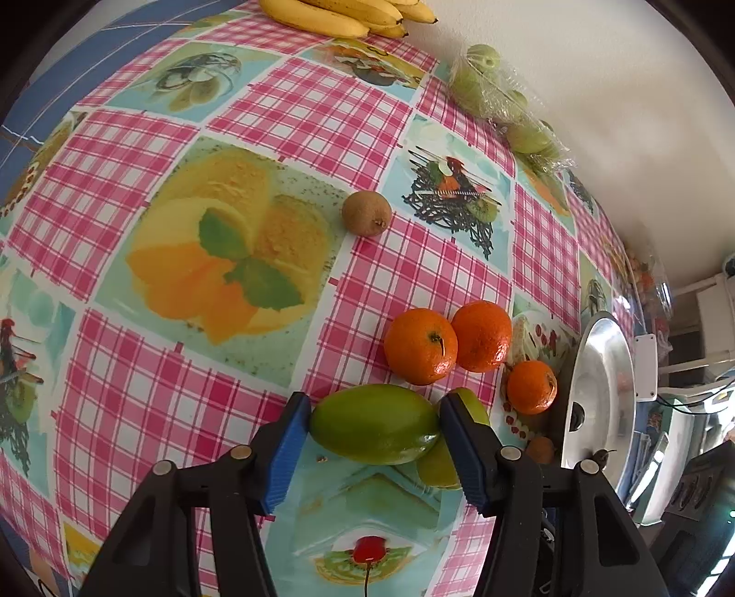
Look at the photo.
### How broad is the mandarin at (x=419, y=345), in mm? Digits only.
35

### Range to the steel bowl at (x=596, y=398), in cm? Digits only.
23.8

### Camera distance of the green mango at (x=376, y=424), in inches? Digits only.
4.1

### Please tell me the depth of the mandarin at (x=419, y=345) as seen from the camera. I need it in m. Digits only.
0.124

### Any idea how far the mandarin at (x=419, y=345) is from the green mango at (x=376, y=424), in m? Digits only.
0.040

